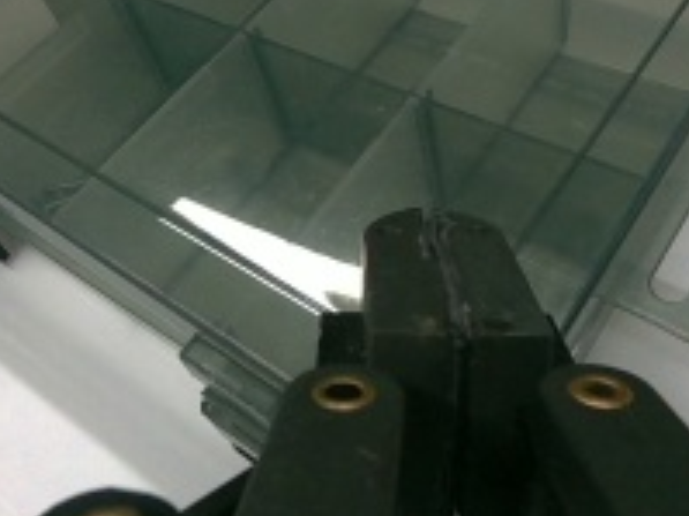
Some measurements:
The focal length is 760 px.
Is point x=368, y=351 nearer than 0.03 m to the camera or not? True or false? False.
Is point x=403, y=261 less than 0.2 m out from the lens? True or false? True.
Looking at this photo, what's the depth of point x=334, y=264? Around 0.130 m.
